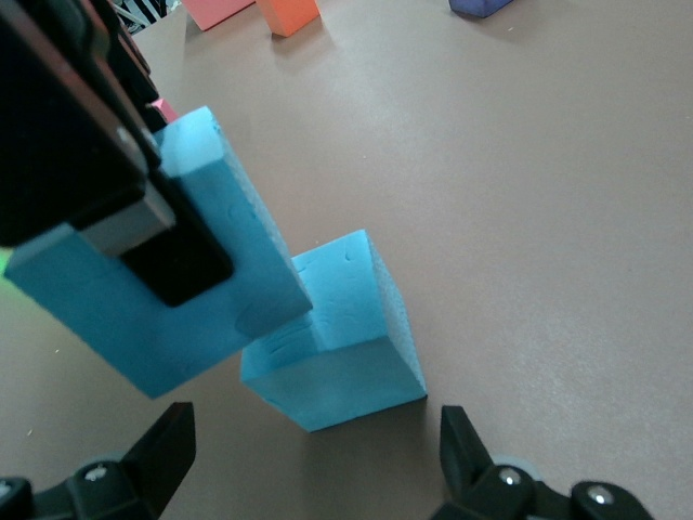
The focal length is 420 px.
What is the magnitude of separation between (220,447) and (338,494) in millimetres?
74

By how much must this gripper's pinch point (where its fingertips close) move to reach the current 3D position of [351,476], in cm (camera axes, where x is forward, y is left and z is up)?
(2.3, -1.2, -3.6)

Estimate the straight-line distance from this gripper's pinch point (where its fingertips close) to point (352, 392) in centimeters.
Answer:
2.3

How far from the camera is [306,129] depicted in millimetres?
400

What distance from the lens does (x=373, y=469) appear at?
185 mm

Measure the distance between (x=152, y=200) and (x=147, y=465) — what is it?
74 mm

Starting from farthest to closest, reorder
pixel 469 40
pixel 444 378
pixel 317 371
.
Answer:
pixel 469 40, pixel 444 378, pixel 317 371

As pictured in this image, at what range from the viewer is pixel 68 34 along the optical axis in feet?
0.28

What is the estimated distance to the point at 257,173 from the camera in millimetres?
384

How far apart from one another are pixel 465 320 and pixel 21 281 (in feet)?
0.59

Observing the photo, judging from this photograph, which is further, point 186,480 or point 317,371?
point 186,480

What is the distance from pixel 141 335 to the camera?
0.12 metres

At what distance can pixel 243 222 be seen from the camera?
117 millimetres

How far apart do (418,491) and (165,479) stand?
0.10 m

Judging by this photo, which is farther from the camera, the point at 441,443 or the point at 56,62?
the point at 441,443

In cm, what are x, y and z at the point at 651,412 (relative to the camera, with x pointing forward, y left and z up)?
(15.8, -11.5, -5.7)

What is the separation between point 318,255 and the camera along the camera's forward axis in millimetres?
194

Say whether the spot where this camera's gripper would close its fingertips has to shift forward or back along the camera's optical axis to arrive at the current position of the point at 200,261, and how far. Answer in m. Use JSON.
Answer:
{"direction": "back", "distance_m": 0.049}

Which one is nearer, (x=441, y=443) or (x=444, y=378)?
(x=441, y=443)

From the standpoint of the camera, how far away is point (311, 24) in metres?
0.58

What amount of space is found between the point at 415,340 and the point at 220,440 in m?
0.12

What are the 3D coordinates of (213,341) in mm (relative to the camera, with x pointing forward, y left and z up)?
(134, 43, -26)

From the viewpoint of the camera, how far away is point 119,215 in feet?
0.29

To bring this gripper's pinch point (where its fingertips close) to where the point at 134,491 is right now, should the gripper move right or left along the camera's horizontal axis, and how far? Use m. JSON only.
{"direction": "left", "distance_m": 0.043}

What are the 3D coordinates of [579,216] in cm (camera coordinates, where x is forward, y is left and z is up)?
(22.4, -12.4, 2.5)

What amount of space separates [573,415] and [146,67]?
214 mm

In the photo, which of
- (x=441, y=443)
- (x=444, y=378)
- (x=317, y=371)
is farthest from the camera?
(x=444, y=378)
